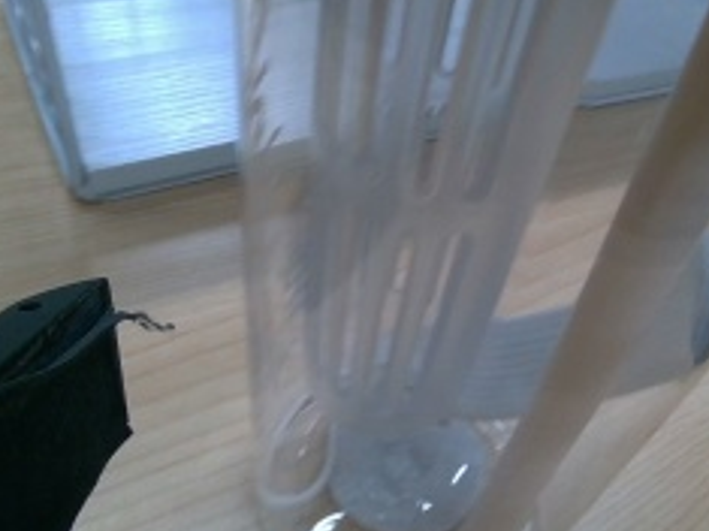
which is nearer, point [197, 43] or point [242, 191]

Looks like point [242, 191].

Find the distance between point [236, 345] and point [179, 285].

It comes to 2.9 cm.

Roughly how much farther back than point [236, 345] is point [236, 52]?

Looks like 8.8 cm.

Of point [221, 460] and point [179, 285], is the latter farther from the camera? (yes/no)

Yes.

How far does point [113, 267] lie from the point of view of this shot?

The depth is 20.4 cm.

